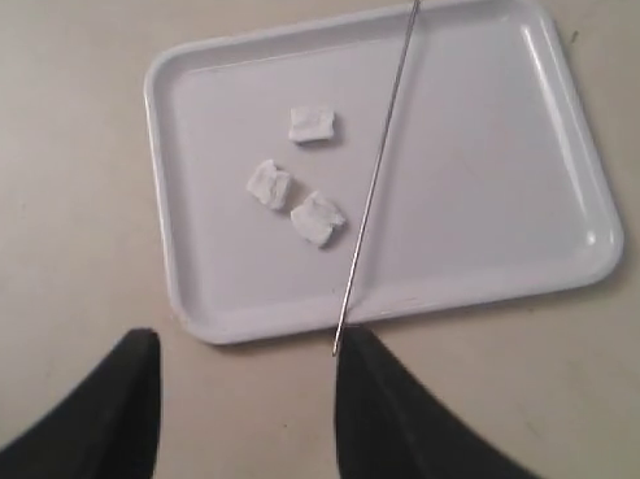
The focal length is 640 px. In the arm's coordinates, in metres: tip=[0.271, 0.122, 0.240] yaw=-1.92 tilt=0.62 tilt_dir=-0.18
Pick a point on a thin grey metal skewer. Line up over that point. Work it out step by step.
Thin grey metal skewer: at (416, 5)
Spot straight below the gripper: (295, 376)
Offset right in the picture ≈ 0.079 m
Offset up in the picture ≈ 0.234 m
Picture right, in the arm's axes = (cos(yaw), sin(yaw)) = (cos(-1.92), sin(-1.92)) = (-0.342, -0.940)
Picture up, in the arm's axes = (-sin(yaw), cos(yaw)) = (0.940, -0.342)
Move = offset right × picture right + offset up × picture up = 0.079 × (-0.342, -0.940) + 0.234 × (0.940, -0.342) = (0.193, -0.154) m
New position = tip + move = (0.271, 0.122) + (0.193, -0.154) = (0.464, -0.032) m
Distance to move = √(0.193² + (-0.154)²) = 0.247 m
Lined up before moving (within 0.02 m)? 0.247 ≥ 0.02, so no
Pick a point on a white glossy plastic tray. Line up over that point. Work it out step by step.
White glossy plastic tray: at (493, 205)
Spot straight below the gripper: (295, 376)
Offset right in the picture ≈ 0.119 m
Offset up in the picture ≈ 0.101 m
Picture right, in the arm's axes = (cos(yaw), sin(yaw)) = (cos(-1.92), sin(-1.92)) = (-0.342, -0.940)
Picture up, in the arm's axes = (-sin(yaw), cos(yaw)) = (0.940, -0.342)
Move = offset right × picture right + offset up × picture up = 0.119 × (-0.342, -0.940) + 0.101 × (0.940, -0.342) = (0.054, -0.146) m
New position = tip + move = (0.271, 0.122) + (0.054, -0.146) = (0.325, -0.024) m
Distance to move = √(0.054² + (-0.146)²) = 0.156 m
Lined up before moving (within 0.02 m)? 0.156 ≥ 0.02, so no
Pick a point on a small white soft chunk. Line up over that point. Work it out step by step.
Small white soft chunk: at (314, 218)
Spot straight below the gripper: (295, 376)
Offset right in the picture ≈ 0.013 m
Offset up in the picture ≈ 0.091 m
Picture right, in the arm's axes = (cos(yaw), sin(yaw)) = (cos(-1.92), sin(-1.92)) = (-0.342, -0.940)
Picture up, in the arm's axes = (-sin(yaw), cos(yaw)) = (0.940, -0.342)
Move = offset right × picture right + offset up × picture up = 0.013 × (-0.342, -0.940) + 0.091 × (0.940, -0.342) = (0.081, -0.043) m
New position = tip + move = (0.271, 0.122) + (0.081, -0.043) = (0.352, 0.079) m
Distance to move = √(0.081² + (-0.043)²) = 0.092 m
Lined up before moving (within 0.02 m)? 0.092 ≥ 0.02, so no
